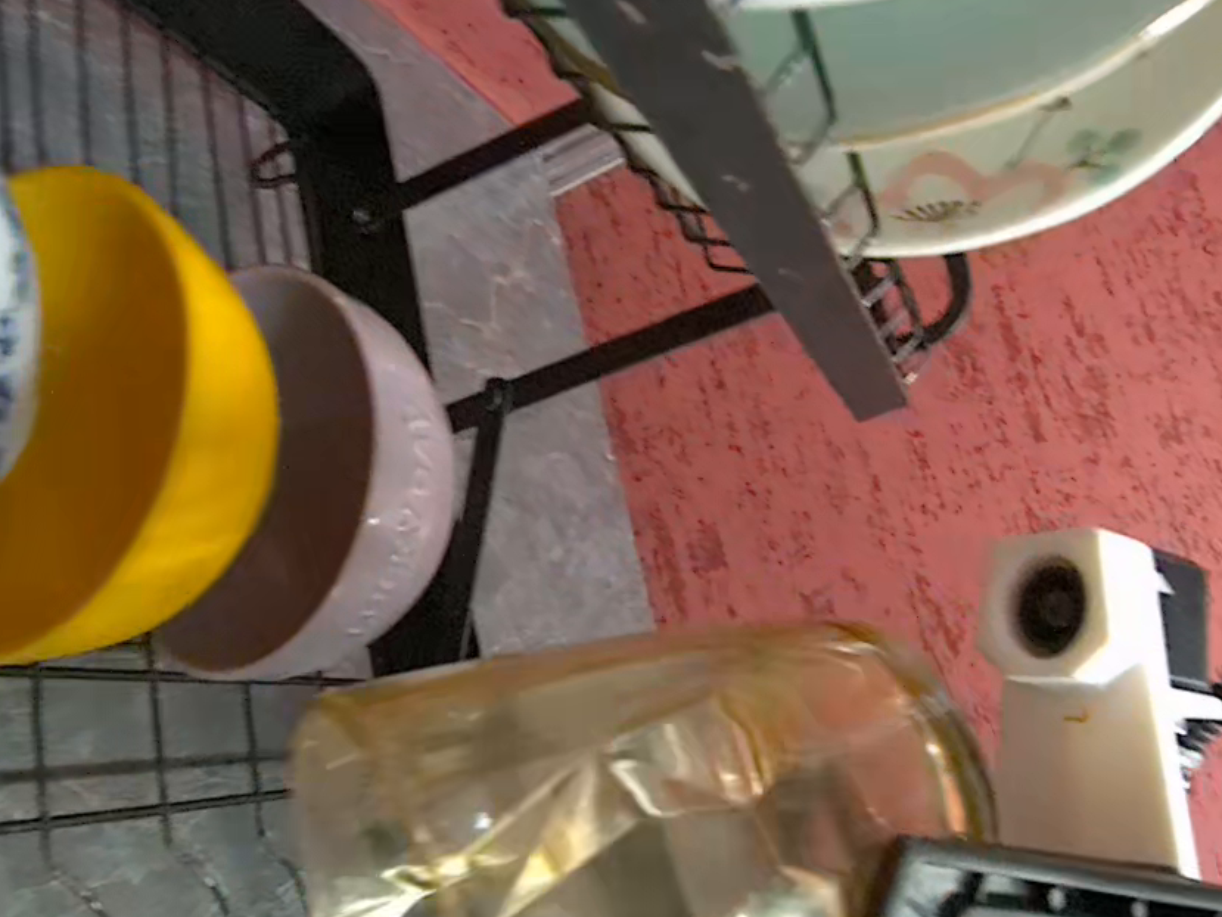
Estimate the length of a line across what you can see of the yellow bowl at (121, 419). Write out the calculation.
Physical size ≈ 9.5 cm
Edges: (48, 659), (173, 218)
Size in pixels = √((173 − 48)² + (659 − 218)²) = 458 px
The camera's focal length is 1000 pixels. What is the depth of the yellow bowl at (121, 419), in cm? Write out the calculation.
Distance from the camera = focal length × physical size / size in pixels = 1000 × 9.5 / 458 = 20.7 cm
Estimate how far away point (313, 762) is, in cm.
12.9
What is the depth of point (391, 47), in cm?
59.5
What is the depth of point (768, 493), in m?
0.792
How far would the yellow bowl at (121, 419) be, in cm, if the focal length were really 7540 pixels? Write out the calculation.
Distance from the camera = focal length × physical size / size in pixels = 7540 × 9.5 / 458 = 156.4 cm
